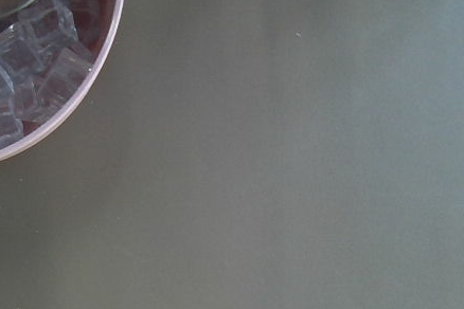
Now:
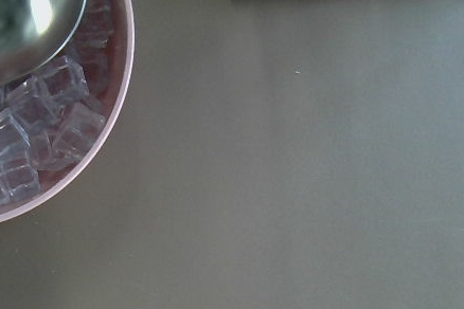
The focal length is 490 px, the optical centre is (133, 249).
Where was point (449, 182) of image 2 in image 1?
[449, 156]
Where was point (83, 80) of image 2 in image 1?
[72, 27]
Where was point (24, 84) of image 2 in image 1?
[11, 28]
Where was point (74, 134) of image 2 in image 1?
[61, 82]
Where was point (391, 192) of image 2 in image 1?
[389, 163]
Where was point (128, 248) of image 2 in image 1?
[115, 210]
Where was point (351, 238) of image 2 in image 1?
[345, 209]
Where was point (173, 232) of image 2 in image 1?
[162, 195]
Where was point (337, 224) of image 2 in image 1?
[331, 195]
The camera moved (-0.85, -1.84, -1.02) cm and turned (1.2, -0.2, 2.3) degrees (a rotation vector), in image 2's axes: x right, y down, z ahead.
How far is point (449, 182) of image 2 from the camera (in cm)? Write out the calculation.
In image 1: (449, 156)
Lens distortion: small
Corrected for the turn = (449, 156) rotated by (-1.2, 0.2, -2.3) degrees = (446, 154)
Disparity in y = 154 - 182 = -28 px
Pixels from centre = 154 - 249 = -95 px
Depth = (focal length × move down - pixels from centre × move ahead) / disparity = (490 × (-1.84) - (-95) × (-1.02)) / (-28) = (-901.6 - 96.9) / (-28) = -998.5 / (-28) = 35.7 cm
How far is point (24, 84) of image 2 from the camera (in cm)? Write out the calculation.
In image 1: (11, 28)
Lens distortion: small
Corrected for the turn = (11, 28) rotated by (-1.2, 0.2, -2.3) degrees = (5, 45)
Disparity in y = 45 - 84 = -39 px
Pixels from centre = 45 - 249 = -204 px
Depth = (focal length × move down - pixels from centre × move ahead) / disparity = (490 × (-1.84) - (-204) × (-1.02)) / (-39) = (-901.6 - 208.08) / (-39) = -1109.68 / (-39) = 28.5 cm
